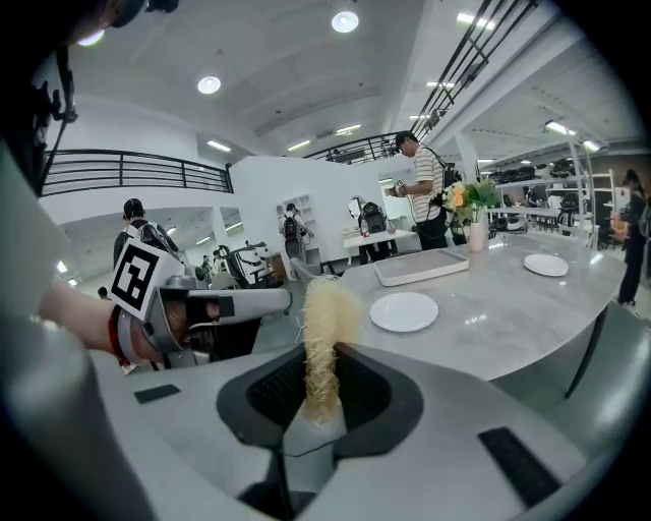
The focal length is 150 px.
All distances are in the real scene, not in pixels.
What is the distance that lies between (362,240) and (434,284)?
4.067 feet

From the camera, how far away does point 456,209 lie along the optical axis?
49.5 cm

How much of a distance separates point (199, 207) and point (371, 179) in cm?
409.3

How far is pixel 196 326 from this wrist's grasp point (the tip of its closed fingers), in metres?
0.11

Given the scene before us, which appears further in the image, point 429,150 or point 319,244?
point 319,244

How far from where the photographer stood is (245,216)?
3.75 meters

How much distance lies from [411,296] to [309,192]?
367.3 cm

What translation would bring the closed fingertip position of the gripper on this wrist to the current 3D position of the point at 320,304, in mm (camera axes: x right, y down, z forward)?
(4, -23, 6)

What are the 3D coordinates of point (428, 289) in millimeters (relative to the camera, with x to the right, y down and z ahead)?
(282, 69, 370)

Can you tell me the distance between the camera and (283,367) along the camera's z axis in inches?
2.81

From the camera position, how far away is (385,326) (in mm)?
281

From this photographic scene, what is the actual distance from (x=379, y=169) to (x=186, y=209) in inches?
184.69

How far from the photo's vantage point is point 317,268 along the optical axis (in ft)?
4.96

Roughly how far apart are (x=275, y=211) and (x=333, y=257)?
6.144ft

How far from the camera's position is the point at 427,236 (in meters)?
1.19

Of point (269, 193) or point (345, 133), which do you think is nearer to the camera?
point (269, 193)

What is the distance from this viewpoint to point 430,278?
42.1 centimetres

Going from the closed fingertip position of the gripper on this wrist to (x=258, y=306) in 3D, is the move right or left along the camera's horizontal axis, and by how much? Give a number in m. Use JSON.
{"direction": "left", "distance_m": 0.056}

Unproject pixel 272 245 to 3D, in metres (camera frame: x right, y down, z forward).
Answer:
(-1.364, -0.478, 3.847)

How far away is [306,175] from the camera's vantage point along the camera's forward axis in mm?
3429

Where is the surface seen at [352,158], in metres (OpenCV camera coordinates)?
(0.833, -3.205, 4.081)

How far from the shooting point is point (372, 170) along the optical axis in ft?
11.07

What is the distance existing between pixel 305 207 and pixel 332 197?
670 mm

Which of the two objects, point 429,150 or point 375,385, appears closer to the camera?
point 375,385

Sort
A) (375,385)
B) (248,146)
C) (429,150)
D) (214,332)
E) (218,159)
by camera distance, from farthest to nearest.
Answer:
(248,146) > (218,159) > (429,150) > (214,332) > (375,385)

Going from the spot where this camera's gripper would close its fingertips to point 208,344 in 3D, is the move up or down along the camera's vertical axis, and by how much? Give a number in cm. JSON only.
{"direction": "down", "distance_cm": 2.8}

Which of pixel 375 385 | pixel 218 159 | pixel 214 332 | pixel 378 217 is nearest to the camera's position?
pixel 375 385
